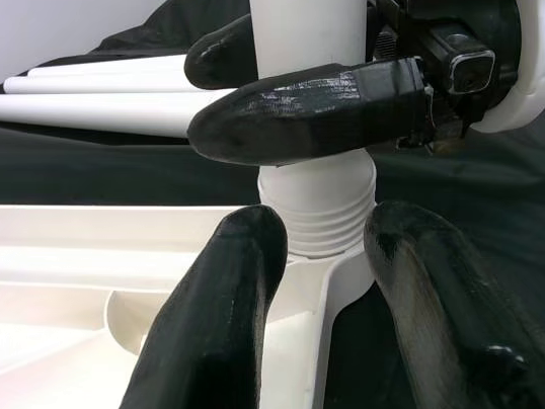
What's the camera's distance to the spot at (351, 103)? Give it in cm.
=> Maybe 10.2 cm.
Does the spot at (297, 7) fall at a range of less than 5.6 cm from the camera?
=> No.
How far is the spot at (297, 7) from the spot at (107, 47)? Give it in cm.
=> Looks like 47.1 cm.
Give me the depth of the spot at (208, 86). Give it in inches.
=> Looks like 6.2 in.
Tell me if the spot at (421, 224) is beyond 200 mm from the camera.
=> No.
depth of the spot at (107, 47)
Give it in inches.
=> It's 20.1 in away.
